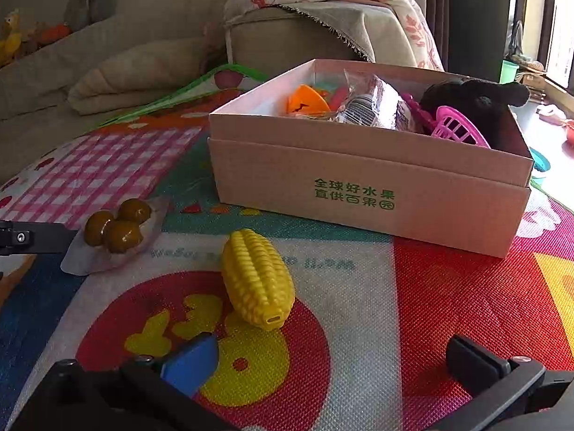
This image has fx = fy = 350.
**To get to the pink cardboard box located at <372, 183> in this view, which way must the yellow toy corn cob slide, left or right?**
Right.

**For grasp planning: is the width of the yellow toy corn cob less than 20 mm?**
Nope.

**To drag the yellow toy corn cob across to the pink cardboard box located at <372, 183>, does it go up or down in the image?**
Up.

